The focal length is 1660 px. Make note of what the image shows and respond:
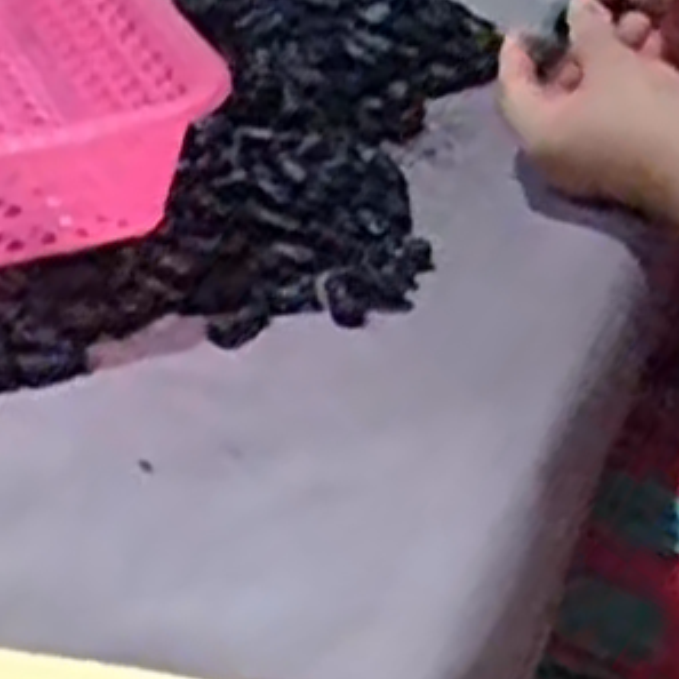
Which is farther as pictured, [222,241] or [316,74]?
[316,74]

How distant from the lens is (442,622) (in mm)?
546

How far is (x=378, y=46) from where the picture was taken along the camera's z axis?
0.860m

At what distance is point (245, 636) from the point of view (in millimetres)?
539

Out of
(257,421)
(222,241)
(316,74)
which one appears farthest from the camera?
(316,74)

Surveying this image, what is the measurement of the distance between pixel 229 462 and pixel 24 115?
9.76 inches

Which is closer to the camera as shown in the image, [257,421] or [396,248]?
[257,421]

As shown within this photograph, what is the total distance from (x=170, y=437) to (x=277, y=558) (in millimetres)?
70

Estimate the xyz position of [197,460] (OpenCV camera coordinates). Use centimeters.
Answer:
(-5.1, 4.4, 59.8)

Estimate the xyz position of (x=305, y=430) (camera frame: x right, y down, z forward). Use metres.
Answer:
(-0.013, 0.034, 0.614)

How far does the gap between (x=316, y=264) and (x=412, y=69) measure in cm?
19.5

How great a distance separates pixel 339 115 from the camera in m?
0.784

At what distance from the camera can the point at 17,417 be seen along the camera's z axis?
0.613 metres

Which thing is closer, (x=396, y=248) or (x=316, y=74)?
(x=396, y=248)

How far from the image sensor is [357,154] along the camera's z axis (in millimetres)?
766

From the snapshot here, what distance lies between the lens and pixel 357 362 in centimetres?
64.8

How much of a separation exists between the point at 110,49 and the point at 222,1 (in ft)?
0.418

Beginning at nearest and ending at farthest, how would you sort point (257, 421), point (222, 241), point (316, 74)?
1. point (257, 421)
2. point (222, 241)
3. point (316, 74)

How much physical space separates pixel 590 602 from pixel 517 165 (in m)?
0.203

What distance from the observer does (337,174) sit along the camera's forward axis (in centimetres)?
74.4

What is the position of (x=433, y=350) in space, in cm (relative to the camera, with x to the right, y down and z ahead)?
(3.6, 0.4, 65.1)

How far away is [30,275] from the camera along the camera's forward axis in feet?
2.207

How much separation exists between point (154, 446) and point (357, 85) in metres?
0.289
